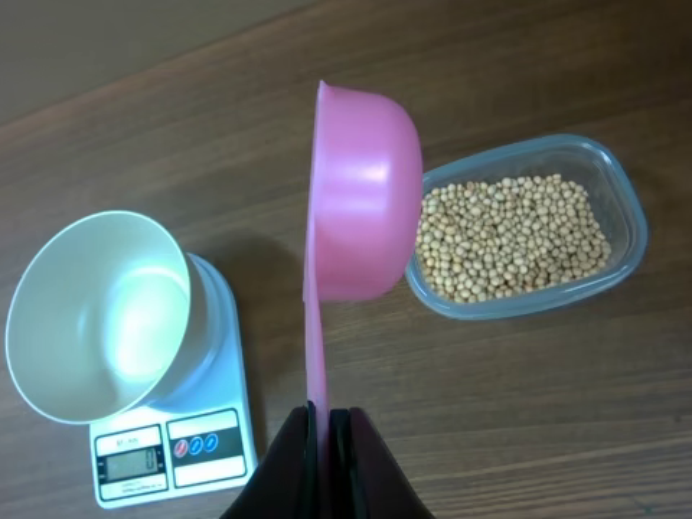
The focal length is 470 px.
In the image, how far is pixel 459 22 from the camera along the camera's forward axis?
0.48m

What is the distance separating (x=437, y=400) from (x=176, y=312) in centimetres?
23.5

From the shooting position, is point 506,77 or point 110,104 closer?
point 506,77

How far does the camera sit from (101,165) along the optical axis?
536 mm

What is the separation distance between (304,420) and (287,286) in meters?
0.35

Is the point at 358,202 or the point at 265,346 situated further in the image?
the point at 265,346

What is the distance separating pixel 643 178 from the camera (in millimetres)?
393

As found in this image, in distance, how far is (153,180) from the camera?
51.0 cm

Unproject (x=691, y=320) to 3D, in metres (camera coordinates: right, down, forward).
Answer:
(0.256, 0.046, 0.353)

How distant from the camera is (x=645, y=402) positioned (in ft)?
1.13

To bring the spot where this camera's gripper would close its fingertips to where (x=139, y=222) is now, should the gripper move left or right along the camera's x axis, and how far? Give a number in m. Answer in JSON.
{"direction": "left", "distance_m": 0.166}

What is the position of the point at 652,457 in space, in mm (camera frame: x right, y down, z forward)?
(214, 139, 332)

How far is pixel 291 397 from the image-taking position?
0.40m

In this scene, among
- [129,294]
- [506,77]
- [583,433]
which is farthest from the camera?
[506,77]

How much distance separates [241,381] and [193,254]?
0.438 ft

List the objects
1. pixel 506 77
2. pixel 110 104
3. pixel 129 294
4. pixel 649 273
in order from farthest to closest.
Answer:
pixel 110 104 → pixel 506 77 → pixel 129 294 → pixel 649 273

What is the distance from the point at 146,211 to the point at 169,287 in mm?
128

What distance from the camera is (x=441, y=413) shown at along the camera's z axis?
0.37m

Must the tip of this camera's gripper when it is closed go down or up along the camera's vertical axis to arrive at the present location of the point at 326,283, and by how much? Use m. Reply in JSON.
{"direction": "up", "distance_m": 0.029}

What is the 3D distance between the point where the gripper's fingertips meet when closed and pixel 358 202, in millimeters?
52

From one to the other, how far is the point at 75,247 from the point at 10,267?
0.20m

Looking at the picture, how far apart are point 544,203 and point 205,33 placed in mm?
425

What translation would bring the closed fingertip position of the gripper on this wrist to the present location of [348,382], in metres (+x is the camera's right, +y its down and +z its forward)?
(0.005, 0.070, 0.301)

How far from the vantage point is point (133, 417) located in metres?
0.41

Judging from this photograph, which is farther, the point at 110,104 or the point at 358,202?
the point at 110,104

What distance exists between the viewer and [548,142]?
342 millimetres

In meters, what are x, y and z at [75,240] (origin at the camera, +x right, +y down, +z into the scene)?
(-0.231, -0.017, 0.389)
